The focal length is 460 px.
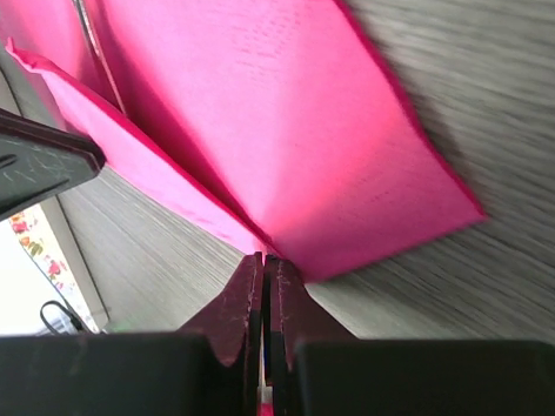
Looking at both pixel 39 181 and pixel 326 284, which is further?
pixel 39 181

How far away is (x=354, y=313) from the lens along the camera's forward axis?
13.5 centimetres

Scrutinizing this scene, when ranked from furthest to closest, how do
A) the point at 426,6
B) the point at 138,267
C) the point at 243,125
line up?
1. the point at 138,267
2. the point at 243,125
3. the point at 426,6

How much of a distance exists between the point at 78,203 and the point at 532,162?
31.2 cm

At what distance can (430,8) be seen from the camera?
0.250 feet

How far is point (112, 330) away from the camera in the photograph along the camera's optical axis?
470 mm

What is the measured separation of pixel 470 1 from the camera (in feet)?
0.233

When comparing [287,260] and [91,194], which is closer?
[287,260]

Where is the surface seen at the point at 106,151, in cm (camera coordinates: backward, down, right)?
(-21.9, -2.7, -8.1)

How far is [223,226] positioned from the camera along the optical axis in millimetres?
161

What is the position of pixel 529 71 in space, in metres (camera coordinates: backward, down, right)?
(-0.069, -0.021, 0.038)

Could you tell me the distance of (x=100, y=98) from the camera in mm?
173

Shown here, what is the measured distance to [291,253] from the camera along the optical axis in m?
0.141

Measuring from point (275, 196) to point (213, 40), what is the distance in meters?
0.045

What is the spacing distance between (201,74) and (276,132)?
0.102 ft

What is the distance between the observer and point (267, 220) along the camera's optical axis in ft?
0.463

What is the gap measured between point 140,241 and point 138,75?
12.2 centimetres

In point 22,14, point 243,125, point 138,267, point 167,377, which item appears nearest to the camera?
point 167,377

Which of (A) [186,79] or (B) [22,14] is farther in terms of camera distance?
(B) [22,14]

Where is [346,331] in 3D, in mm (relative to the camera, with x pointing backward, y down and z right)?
(-84, 23, 13)

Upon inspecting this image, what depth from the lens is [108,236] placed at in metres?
0.309

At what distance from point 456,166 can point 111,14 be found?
12.5 centimetres
